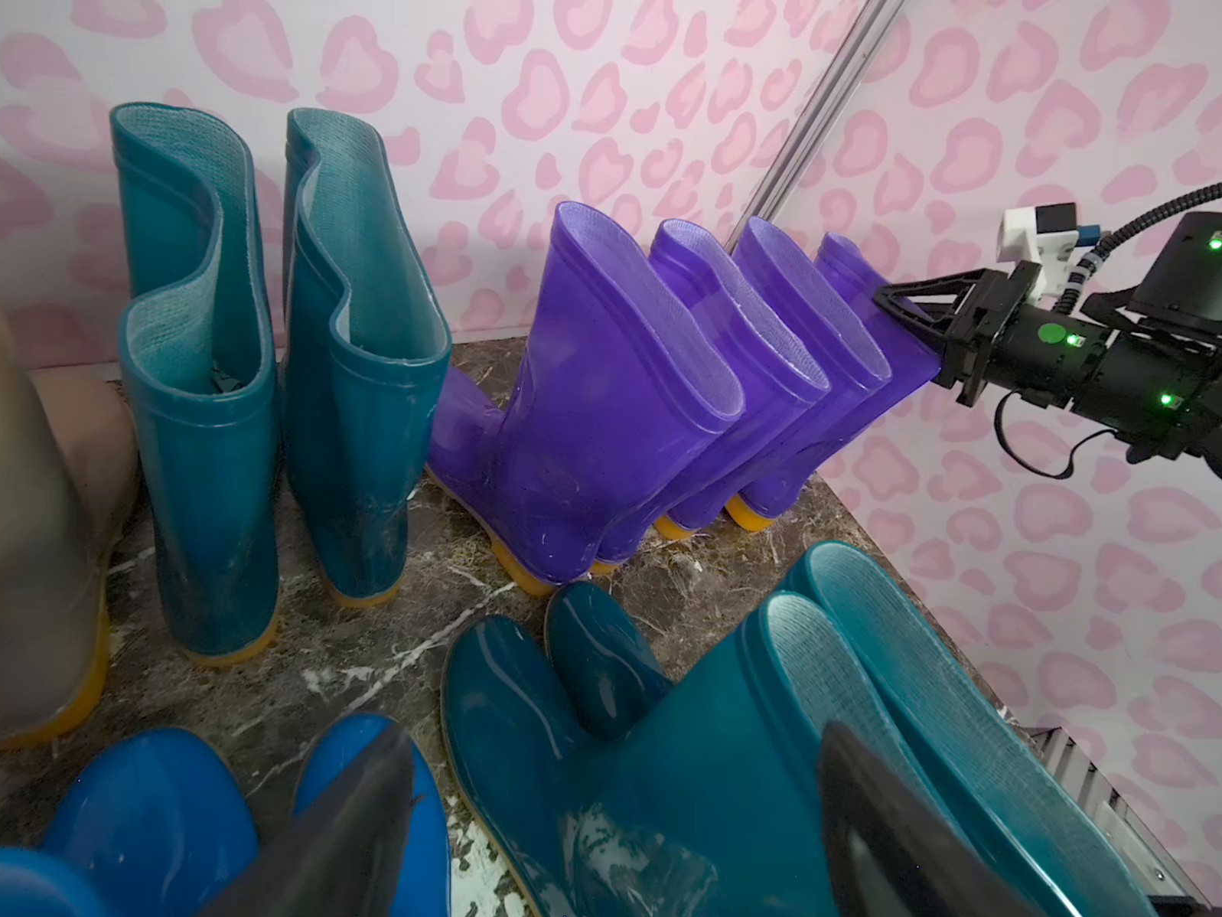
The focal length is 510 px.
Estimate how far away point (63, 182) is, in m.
0.349
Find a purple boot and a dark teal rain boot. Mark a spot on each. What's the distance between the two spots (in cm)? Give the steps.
Purple boot: pixel (626, 396), depth ≈ 29.4 cm
Dark teal rain boot: pixel (366, 323), depth ≈ 19.8 cm
Offset across the image ≈ 10.4 cm
Depth offset = 29.4 - 19.8 = 9.6 cm
Total distance = √(offset across the image² + depth offset²) = √(10.4² + 9.6²) = 14.2 cm
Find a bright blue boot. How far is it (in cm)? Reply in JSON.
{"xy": [151, 827], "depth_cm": 25.8}
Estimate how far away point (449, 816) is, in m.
0.341
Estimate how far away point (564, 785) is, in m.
0.294
